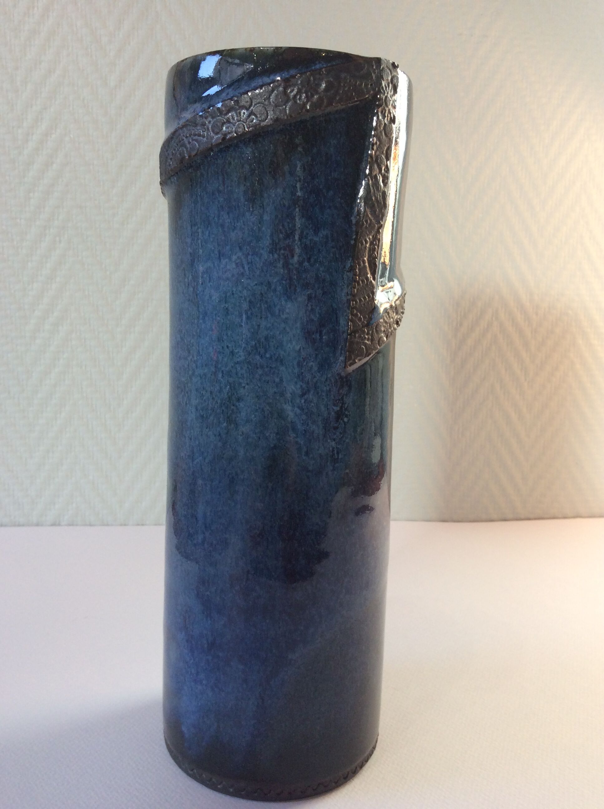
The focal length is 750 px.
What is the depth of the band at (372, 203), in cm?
28.9
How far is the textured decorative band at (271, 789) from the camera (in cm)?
31.6
